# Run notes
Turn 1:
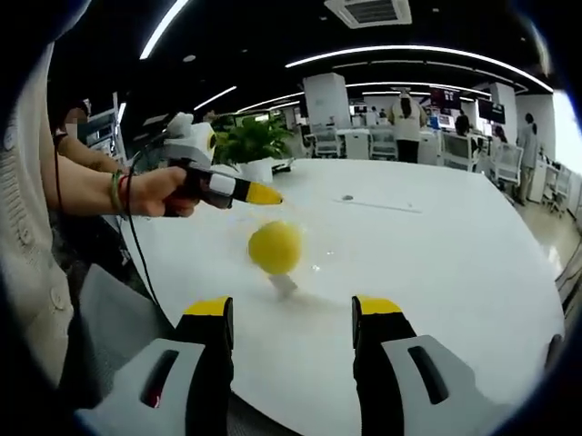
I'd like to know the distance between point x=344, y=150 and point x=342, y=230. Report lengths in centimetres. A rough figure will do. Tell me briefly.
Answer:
Going straight from point x=344, y=150 to point x=342, y=230 covers 312 cm.
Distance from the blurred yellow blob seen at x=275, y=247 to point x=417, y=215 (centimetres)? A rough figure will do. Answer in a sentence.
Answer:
Going straight from point x=417, y=215 to the blurred yellow blob seen at x=275, y=247 covers 43 cm.
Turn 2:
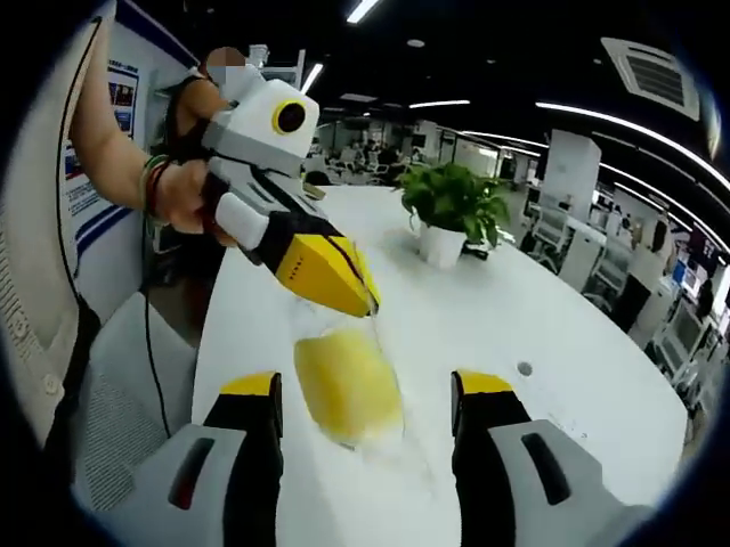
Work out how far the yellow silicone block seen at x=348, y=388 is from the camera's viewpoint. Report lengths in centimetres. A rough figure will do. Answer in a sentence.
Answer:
The depth of the yellow silicone block seen at x=348, y=388 is 12 cm.
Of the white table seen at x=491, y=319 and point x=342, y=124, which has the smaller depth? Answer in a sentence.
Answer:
The white table seen at x=491, y=319 and point x=342, y=124 differ in depth, and the closer of them is the white table seen at x=491, y=319.
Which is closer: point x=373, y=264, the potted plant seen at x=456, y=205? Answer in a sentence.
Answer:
Between point x=373, y=264 and the potted plant seen at x=456, y=205, the one more in the foreground is the potted plant seen at x=456, y=205.
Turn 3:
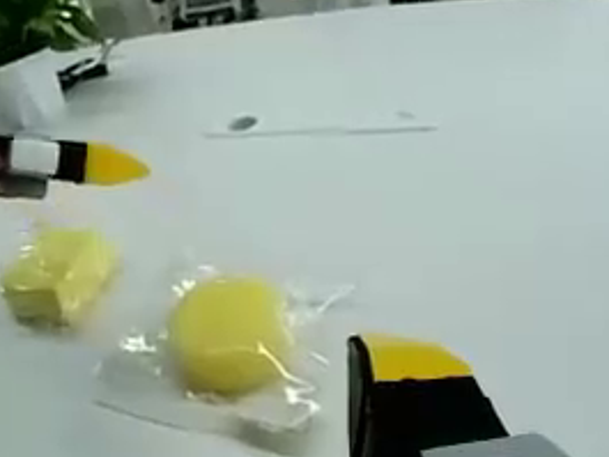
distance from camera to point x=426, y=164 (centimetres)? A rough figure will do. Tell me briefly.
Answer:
The distance from the camera to point x=426, y=164 is 48 cm.
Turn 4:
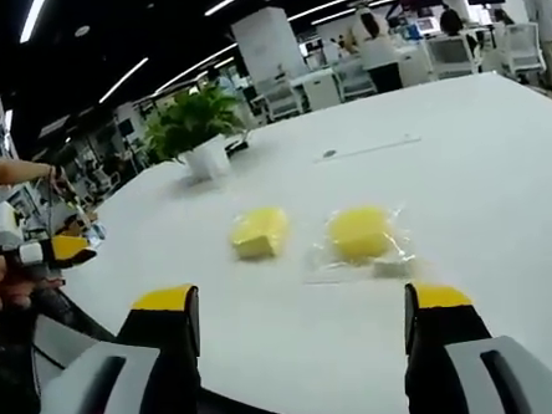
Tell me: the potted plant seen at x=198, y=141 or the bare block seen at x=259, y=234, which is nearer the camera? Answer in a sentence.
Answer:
Between the potted plant seen at x=198, y=141 and the bare block seen at x=259, y=234, the one more in the foreground is the bare block.
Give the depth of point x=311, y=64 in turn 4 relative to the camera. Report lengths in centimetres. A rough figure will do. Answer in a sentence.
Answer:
Point x=311, y=64 in turn 4 has a depth from the camera of 525 cm.
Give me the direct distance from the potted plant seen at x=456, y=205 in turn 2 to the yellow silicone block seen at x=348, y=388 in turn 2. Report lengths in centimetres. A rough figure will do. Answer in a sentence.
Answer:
The vector from the potted plant seen at x=456, y=205 in turn 2 to the yellow silicone block seen at x=348, y=388 in turn 2 has a length of 59 cm.
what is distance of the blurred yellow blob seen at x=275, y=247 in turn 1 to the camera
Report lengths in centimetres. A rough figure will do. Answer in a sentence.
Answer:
From the lens, the blurred yellow blob seen at x=275, y=247 in turn 1 is about 26 cm away.
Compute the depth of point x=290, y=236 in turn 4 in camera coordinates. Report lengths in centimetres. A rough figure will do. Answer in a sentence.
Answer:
Relative to the camera, point x=290, y=236 in turn 4 sits at a depth of 45 cm.
